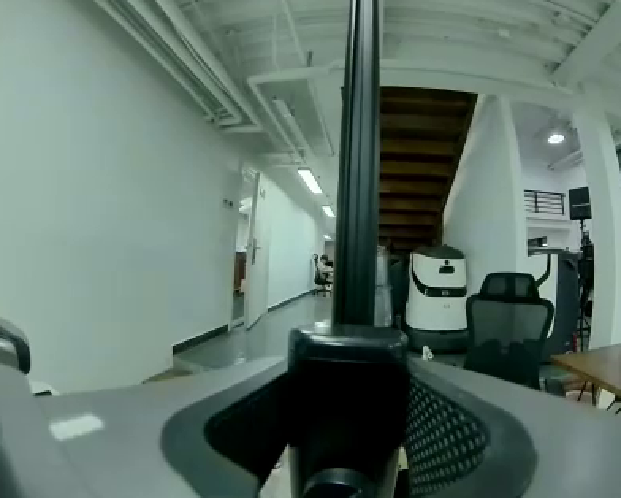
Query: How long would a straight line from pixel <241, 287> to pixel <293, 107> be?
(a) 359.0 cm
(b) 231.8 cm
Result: (b)
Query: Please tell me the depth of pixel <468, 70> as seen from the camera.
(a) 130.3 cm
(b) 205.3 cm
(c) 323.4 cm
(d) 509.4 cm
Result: (a)
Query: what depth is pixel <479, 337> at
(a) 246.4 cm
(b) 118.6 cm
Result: (b)
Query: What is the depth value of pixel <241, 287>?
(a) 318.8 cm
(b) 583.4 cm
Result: (a)
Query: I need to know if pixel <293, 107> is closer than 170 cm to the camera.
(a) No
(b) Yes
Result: (a)
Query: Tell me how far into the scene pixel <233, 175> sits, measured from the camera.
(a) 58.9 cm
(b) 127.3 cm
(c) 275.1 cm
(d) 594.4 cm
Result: (c)
